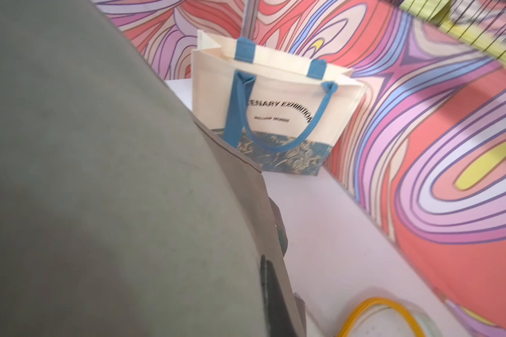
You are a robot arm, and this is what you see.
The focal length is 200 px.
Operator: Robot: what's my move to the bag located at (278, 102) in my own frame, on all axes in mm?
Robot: 33 mm to the right, then 7 mm up, then 347 mm forward
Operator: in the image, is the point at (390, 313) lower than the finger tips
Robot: yes
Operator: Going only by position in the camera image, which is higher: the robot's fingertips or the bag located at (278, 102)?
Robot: the bag located at (278, 102)
